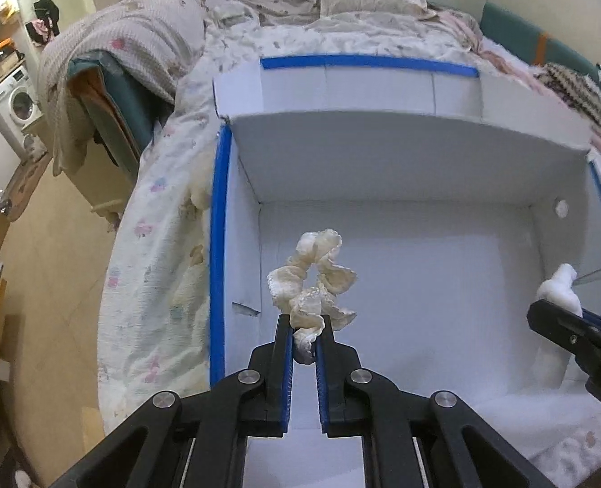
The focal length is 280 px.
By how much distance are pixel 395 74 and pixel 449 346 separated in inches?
14.01

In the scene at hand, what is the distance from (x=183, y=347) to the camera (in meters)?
0.24

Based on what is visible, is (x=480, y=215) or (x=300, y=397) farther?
(x=480, y=215)

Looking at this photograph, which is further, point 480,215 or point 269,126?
point 480,215

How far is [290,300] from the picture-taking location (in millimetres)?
126

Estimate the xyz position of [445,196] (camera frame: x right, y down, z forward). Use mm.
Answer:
(147, -49, 253)

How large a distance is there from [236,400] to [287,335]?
0.04 meters

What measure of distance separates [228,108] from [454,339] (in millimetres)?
268

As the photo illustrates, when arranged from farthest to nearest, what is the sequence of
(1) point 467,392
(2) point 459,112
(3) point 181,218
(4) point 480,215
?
(2) point 459,112 > (3) point 181,218 > (4) point 480,215 > (1) point 467,392

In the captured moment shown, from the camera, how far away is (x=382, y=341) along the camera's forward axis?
227 millimetres

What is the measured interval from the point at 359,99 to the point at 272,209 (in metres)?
0.21

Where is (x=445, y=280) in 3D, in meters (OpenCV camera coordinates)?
(0.139, 0.035, 0.240)

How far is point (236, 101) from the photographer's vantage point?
0.620 ft

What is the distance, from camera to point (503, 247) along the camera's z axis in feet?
0.80

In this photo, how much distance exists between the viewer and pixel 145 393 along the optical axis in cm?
21.3

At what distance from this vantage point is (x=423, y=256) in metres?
0.25

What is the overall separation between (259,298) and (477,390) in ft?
0.76

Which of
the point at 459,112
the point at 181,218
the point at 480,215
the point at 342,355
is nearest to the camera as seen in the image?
the point at 342,355

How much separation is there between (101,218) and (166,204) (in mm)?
948

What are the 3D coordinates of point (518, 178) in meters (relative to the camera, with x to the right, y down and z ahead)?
(0.215, -0.067, 0.207)

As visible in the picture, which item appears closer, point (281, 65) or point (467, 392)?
point (467, 392)

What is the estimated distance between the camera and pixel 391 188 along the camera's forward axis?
24.4 centimetres

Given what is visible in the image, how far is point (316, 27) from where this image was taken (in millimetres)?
712
